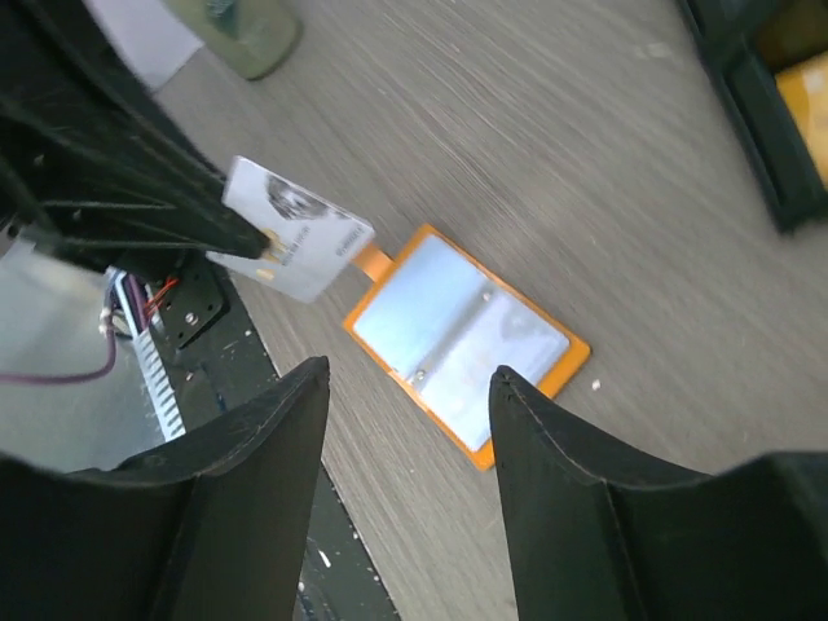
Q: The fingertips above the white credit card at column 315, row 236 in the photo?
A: No.
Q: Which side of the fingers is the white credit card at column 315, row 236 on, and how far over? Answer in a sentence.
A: For the fingers to line up with the white credit card at column 315, row 236, the hand should shift 3.7 centimetres left.
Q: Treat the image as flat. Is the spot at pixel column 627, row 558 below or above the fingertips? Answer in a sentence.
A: In the image, the spot at pixel column 627, row 558 is below the fingertips.
